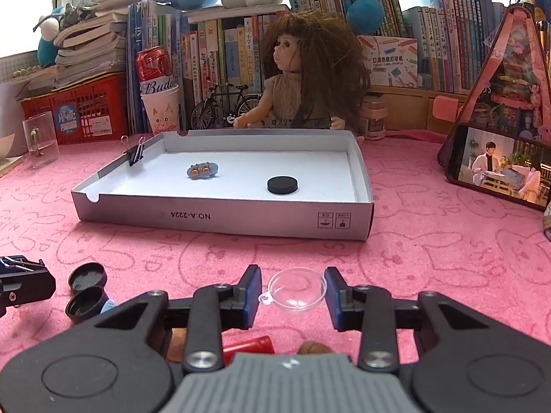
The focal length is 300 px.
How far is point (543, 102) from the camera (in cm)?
27.1
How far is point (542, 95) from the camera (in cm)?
26.9
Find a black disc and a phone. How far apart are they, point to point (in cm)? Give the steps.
Black disc: pixel (280, 184), depth ≈ 33.3 cm
Phone: pixel (522, 171), depth ≈ 29.7 cm
Difference across the image ≈ 30.0 cm
Depth difference = 33.3 − 29.7 = 3.6 cm
Straight-line distance = √(difference across the image² + depth difference²) = √(30.0² + 3.6²) = 30.2 cm
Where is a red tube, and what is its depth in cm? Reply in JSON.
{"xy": [260, 345], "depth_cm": 14.9}
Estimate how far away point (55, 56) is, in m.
0.54
